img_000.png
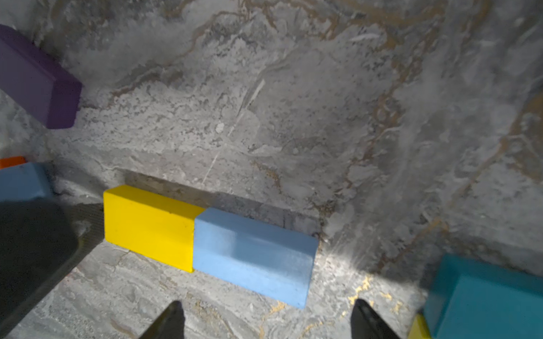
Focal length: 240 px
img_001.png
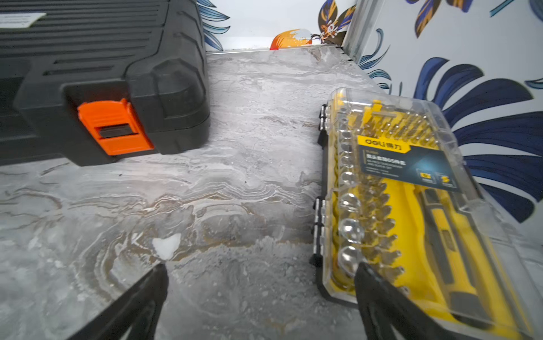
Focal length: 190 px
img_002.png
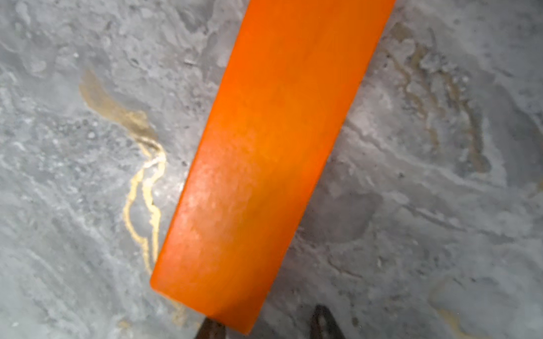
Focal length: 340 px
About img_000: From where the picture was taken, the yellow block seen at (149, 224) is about 0.12 m away.
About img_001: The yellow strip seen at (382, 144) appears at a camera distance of 0.18 m.
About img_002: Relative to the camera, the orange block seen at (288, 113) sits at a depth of 0.08 m.
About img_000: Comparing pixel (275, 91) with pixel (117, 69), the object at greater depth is pixel (117, 69).
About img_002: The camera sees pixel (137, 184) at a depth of 0.10 m.
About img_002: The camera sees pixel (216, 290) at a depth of 0.09 m.
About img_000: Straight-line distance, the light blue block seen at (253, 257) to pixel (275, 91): 0.07 m.
